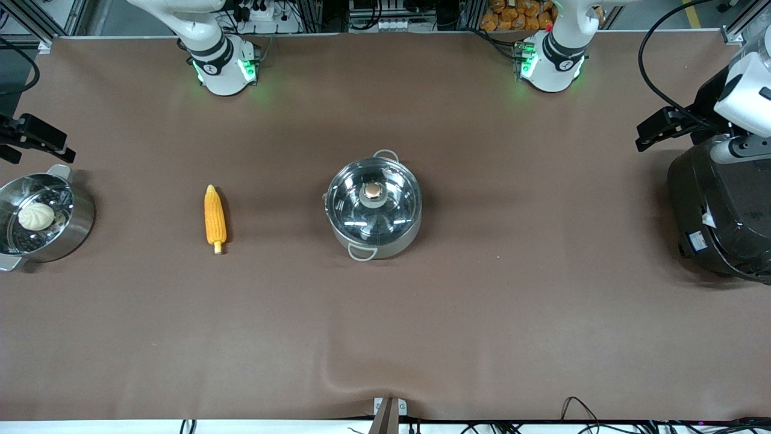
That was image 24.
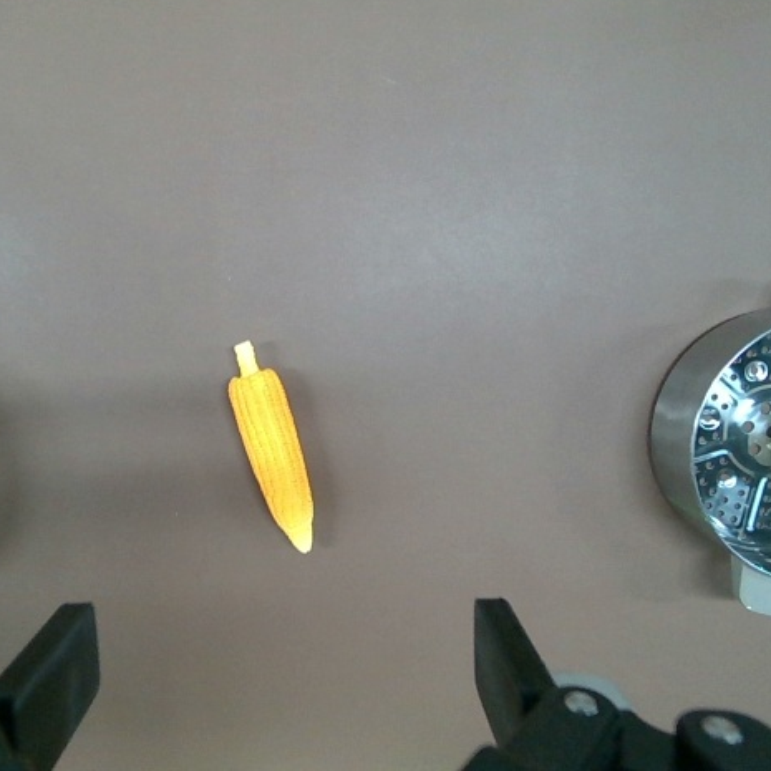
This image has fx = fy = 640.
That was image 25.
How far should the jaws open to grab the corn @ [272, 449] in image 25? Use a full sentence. The corn @ [272, 449] in image 25 is approximately 51 millimeters in width.
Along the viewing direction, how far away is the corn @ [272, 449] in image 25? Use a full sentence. As far as I can tell, the corn @ [272, 449] in image 25 is 591 millimeters from the camera.
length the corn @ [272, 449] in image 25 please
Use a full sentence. A ruler laid along the corn @ [272, 449] in image 25 would read about 210 millimeters.
